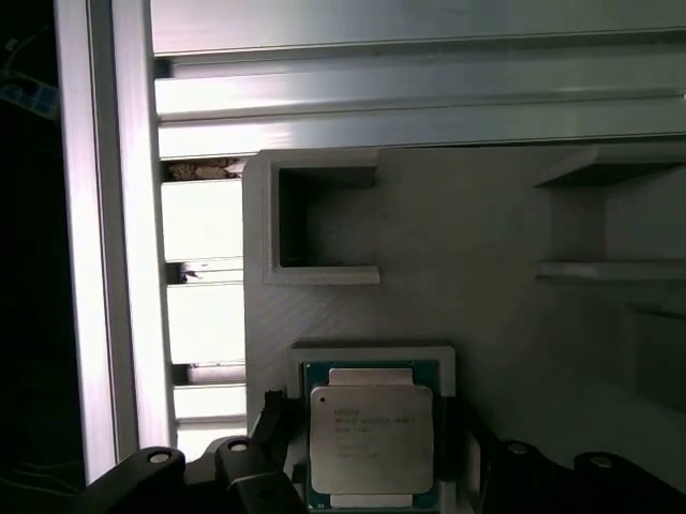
camera depth of the surface at (524, 287): 0.157m.
the empty pocket at pixel (323, 224) depth: 0.159m.
the grey printed fixture at pixel (482, 214) distance from viewpoint: 0.157m.
camera depth of the cpu at pixel (373, 435): 0.144m.
distance between the empty pocket at pixel (323, 224) and the cpu at pixel (373, 435): 0.077m.
the surface at (34, 456) or the surface at (255, 235) in front: The surface at (255, 235).
